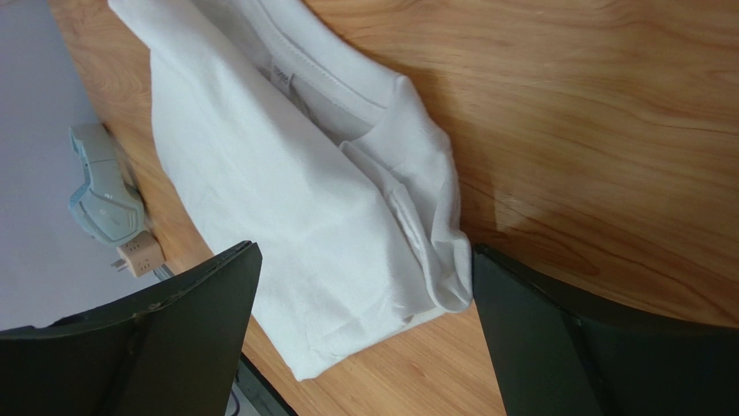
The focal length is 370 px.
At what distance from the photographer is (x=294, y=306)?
0.809ft

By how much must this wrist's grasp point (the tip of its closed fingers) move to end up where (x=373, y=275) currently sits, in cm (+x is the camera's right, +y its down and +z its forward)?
(0.5, 1.5, 2.3)

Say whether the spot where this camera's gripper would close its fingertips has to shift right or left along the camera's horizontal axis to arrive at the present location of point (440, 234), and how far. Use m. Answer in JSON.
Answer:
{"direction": "right", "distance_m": 0.030}

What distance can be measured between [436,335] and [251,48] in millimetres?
178

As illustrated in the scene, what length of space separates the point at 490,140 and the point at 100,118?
2.297ft

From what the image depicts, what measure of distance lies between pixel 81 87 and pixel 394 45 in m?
0.738

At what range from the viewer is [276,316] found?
273mm

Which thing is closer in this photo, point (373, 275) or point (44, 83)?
point (373, 275)

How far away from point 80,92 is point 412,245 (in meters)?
0.763

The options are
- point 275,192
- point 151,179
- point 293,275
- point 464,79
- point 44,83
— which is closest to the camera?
point 464,79

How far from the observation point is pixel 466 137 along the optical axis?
0.441 feet

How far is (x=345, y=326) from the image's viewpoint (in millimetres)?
206

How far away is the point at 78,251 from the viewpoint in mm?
751

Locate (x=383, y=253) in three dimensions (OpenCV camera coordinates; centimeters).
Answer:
(0.8, 2.0, 16.0)

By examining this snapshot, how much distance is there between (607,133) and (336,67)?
0.354 ft

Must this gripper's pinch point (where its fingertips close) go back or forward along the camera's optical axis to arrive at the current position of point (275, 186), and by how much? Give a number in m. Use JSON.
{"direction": "forward", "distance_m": 0.045}

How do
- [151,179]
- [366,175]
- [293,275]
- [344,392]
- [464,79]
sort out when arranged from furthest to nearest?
[151,179] > [344,392] > [293,275] > [366,175] > [464,79]

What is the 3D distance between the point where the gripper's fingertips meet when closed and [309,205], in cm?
4.7

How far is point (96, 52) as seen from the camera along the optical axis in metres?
0.458

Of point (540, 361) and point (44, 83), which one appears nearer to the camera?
point (540, 361)

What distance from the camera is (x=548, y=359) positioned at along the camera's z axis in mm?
87

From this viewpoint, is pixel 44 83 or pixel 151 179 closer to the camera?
pixel 151 179

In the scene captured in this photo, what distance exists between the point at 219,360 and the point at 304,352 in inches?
6.23

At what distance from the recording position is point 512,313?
10.8 cm

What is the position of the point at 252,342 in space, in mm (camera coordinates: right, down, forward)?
(-145, 176, 482)

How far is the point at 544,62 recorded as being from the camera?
0.106 metres

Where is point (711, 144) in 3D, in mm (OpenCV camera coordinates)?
(82, -15, 88)
